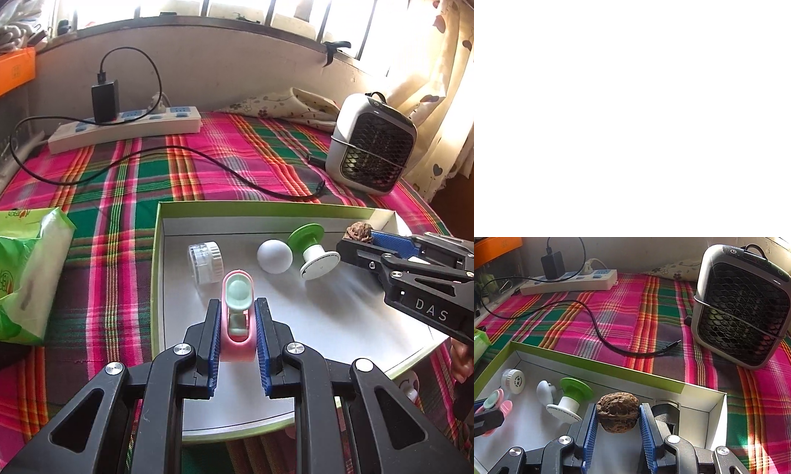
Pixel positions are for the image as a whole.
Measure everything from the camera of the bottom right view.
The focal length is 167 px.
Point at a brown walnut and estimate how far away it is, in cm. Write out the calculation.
Position in the image: (617, 412)
Edge pixels: (596, 412), (638, 412)
Size in the image = 638 - 596 = 42 px
True size ~ 2.9 cm
Distance from the camera = focal length * true size / size in the image = 167 * 2.9 / 42 = 11.5 cm
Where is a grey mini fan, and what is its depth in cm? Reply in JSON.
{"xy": [743, 307], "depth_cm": 12.4}
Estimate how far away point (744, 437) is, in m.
0.116
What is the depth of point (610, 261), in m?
0.413
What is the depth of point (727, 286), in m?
0.124
